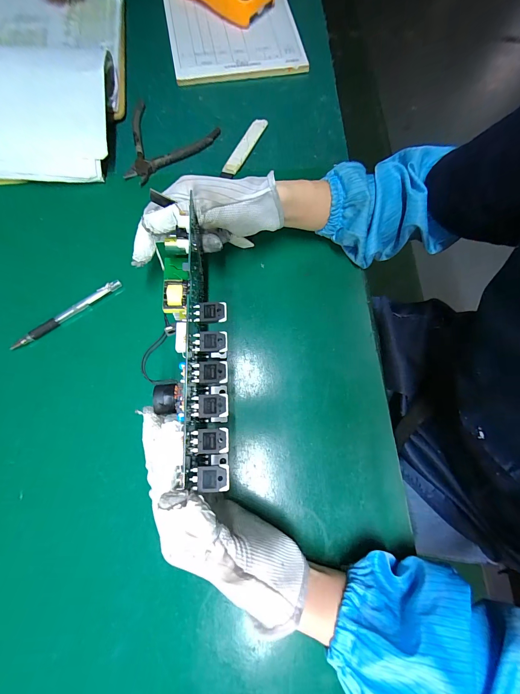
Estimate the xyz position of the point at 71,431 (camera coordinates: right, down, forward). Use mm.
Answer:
(-196, 88, 296)

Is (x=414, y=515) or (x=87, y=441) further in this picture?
(x=414, y=515)

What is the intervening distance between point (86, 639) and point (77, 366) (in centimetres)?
24.8

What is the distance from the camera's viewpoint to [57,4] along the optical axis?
50.7 cm

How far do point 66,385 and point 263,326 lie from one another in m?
0.23

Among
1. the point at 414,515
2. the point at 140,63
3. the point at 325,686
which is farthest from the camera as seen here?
the point at 140,63

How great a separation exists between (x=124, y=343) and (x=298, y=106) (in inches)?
17.49

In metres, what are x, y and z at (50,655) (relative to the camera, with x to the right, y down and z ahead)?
(-0.175, 0.257, 0.237)

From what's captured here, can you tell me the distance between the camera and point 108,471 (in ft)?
0.93

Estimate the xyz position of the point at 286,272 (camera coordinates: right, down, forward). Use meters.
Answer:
(0.033, -0.094, 0.361)

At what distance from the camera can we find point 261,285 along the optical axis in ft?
1.16

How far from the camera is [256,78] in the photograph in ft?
1.50

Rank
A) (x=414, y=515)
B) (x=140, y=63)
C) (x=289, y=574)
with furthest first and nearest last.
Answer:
(x=140, y=63)
(x=414, y=515)
(x=289, y=574)

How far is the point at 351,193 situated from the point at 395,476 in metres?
0.30

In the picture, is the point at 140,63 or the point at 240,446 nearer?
the point at 240,446

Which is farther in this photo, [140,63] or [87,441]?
[140,63]

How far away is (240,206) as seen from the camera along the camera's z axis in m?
0.27

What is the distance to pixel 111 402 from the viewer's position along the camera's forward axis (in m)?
0.31

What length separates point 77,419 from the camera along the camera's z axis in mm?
300

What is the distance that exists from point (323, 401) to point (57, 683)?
32.9cm

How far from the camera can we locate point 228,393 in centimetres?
30.7

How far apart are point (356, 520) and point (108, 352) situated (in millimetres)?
315

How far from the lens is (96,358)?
12.69 inches
